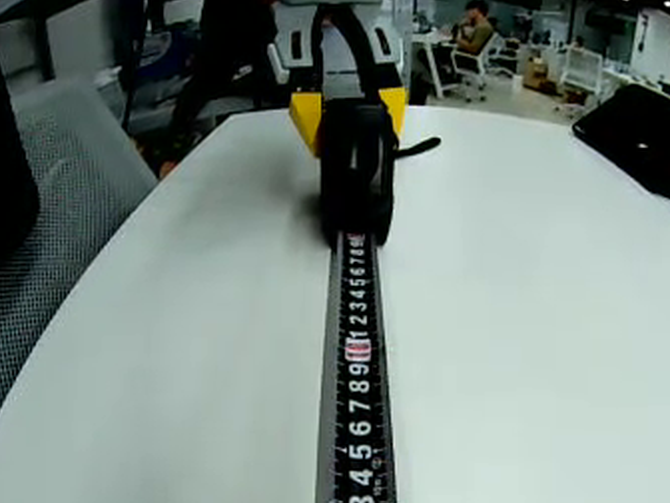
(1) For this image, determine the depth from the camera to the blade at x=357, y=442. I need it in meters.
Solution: About 0.138 meters
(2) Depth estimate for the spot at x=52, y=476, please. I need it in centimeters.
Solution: About 13.8 centimeters
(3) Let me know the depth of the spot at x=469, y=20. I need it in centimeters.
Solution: About 424.4 centimeters
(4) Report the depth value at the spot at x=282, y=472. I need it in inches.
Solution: About 5.6 inches
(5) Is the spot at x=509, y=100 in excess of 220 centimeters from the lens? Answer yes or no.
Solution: Yes
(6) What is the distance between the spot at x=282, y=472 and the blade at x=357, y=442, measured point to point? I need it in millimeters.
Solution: About 32 millimeters
